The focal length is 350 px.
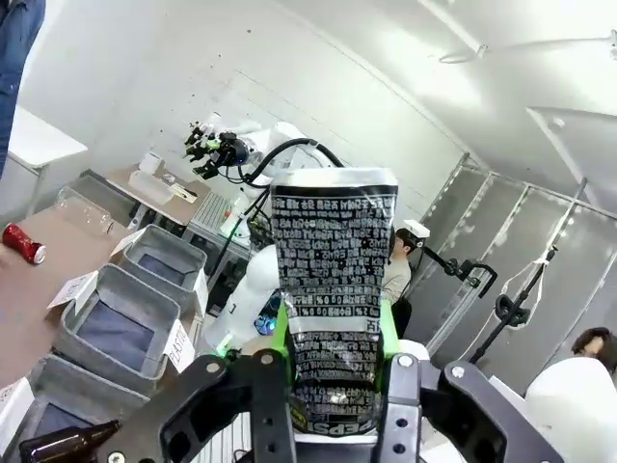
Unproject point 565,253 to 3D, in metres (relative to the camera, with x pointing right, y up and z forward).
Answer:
(2.027, -0.130, 2.241)

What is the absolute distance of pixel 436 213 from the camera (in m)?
4.061

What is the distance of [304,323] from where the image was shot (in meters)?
0.114

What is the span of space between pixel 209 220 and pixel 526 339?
2.455m

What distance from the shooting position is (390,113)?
12.197 feet

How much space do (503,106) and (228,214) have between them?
8.277 ft

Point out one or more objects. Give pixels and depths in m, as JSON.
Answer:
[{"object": "red can", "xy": [21, 242], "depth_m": 0.654}, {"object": "black can", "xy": [333, 279], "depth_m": 0.109}]

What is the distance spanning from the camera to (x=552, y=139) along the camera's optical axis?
7.818 feet

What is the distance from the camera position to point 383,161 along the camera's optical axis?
3.865 m

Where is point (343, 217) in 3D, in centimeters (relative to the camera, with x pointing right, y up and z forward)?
(1.0, 0.6, 10.3)

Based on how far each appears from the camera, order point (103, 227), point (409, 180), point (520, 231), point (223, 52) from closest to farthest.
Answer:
point (103, 227) → point (520, 231) → point (223, 52) → point (409, 180)

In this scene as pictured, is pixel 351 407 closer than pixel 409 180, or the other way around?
pixel 351 407

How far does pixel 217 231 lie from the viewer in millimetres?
2208

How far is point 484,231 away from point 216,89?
308.6 cm

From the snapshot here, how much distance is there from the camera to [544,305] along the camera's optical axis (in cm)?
219.1

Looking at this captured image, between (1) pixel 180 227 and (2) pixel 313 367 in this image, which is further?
(1) pixel 180 227

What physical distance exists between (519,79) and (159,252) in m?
2.658

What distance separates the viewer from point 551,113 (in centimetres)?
217.0
